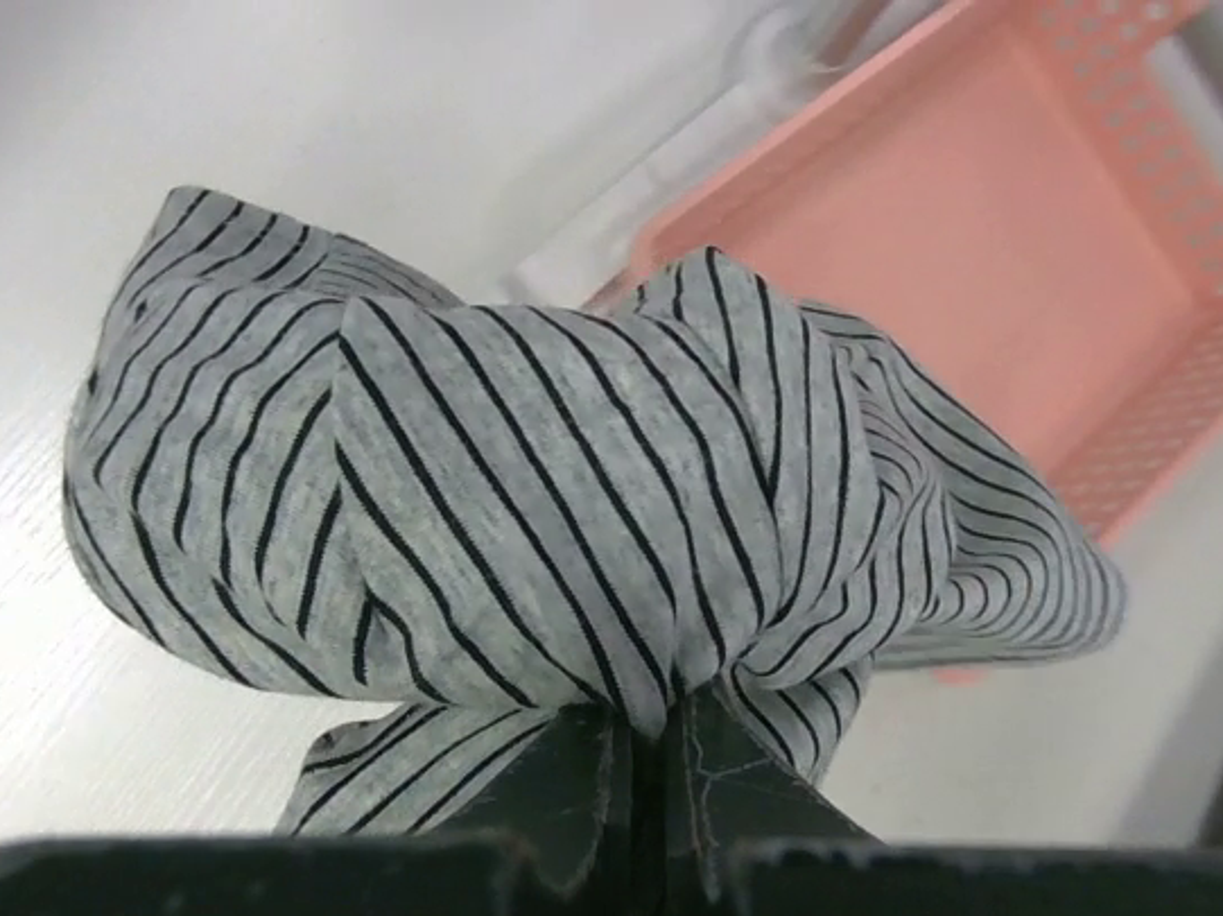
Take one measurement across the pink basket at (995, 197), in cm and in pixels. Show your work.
True span ≈ 21.6 cm
Edge pixels: (848, 75), (1212, 433)
Span in pixels = √((1212 − 848)² + (433 − 75)²) = 511 px
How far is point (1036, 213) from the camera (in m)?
0.487
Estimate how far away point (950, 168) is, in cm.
47.4
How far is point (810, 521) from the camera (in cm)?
12.5
